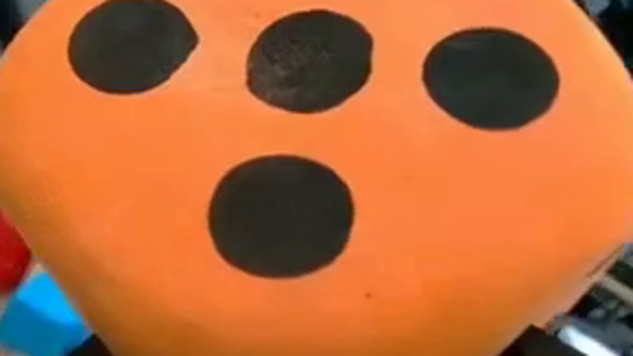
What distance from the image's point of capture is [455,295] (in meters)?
0.075

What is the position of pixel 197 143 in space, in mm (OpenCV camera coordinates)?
(-14, -4, 81)

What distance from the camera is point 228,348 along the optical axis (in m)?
0.073

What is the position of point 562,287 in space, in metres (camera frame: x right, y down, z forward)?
(0.026, 0.012, 0.079)

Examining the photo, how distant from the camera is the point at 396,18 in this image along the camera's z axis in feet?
0.291

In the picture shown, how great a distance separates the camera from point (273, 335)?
2.87 inches

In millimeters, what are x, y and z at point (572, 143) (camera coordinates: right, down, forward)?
(28, -4, 82)

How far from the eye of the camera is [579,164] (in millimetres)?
81

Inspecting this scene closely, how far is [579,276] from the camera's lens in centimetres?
8.0

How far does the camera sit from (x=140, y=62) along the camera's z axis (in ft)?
0.279

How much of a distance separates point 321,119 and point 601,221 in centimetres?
3.2

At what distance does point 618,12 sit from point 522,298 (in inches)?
6.01

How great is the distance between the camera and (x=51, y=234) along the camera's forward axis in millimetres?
79

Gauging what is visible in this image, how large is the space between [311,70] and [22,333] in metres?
0.341

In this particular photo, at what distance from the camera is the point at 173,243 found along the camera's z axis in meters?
0.076
